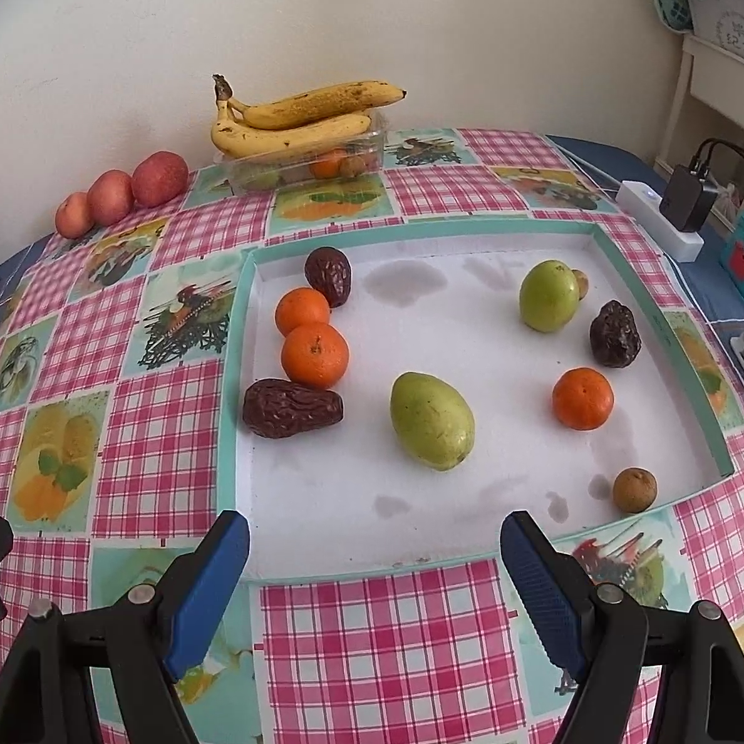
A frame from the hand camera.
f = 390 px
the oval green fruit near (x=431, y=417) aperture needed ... 1.9 inches.
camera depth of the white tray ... 7.9 inches.
